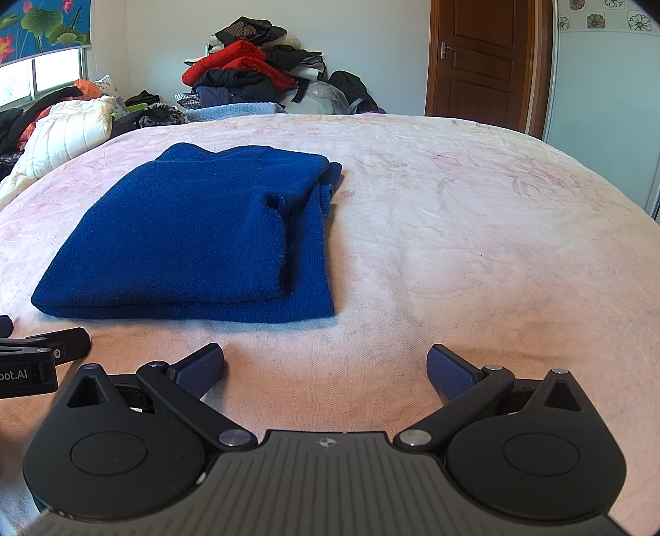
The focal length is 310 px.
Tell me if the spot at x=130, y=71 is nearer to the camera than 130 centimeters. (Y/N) N
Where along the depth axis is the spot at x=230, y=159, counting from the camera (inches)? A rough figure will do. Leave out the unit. 11
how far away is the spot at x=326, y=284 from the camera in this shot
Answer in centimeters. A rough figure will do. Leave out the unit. 16
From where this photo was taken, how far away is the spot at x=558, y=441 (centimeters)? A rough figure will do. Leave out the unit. 4
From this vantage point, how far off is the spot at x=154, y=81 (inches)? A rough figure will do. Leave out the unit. 78
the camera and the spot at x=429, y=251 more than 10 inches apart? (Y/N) N
